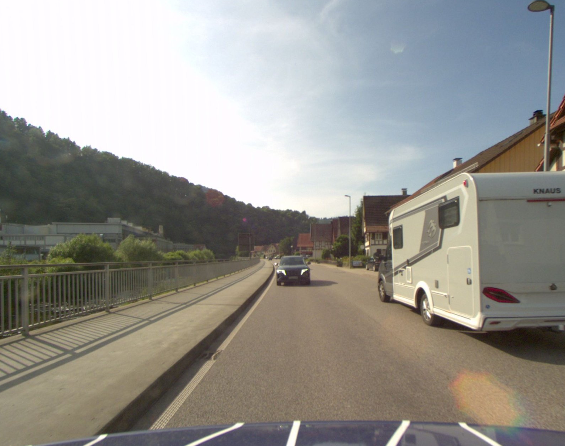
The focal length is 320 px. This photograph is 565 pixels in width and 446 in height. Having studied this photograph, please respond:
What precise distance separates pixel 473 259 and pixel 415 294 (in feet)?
8.28

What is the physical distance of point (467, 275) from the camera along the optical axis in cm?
482

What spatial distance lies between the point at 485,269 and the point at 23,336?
7.37m

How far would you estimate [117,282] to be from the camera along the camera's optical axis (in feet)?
27.6

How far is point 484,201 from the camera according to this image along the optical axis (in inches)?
171

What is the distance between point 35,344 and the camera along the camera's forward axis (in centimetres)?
556

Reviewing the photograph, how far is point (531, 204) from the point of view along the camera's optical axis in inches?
142

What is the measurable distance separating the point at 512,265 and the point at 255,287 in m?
13.1

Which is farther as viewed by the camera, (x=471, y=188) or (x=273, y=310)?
(x=273, y=310)

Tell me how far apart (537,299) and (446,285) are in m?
2.02

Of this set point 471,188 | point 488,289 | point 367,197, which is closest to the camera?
point 488,289

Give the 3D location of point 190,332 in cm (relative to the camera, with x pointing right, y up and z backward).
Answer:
(-186, -225, -649)

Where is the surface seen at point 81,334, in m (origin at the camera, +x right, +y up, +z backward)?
(-3.85, -2.17, -6.20)

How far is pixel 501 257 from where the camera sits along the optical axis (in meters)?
3.98

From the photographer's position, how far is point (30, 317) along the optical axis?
5.59 meters

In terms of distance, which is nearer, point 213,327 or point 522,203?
point 522,203

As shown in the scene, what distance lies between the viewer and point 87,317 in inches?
280

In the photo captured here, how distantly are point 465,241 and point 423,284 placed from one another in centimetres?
193

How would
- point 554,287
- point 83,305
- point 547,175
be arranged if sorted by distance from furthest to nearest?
point 83,305 → point 547,175 → point 554,287

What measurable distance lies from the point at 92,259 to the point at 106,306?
57520mm

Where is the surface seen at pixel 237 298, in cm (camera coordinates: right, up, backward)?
(-161, -278, -1157)

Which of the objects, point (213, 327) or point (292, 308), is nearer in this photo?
point (213, 327)

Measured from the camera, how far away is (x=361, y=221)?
54.5 m
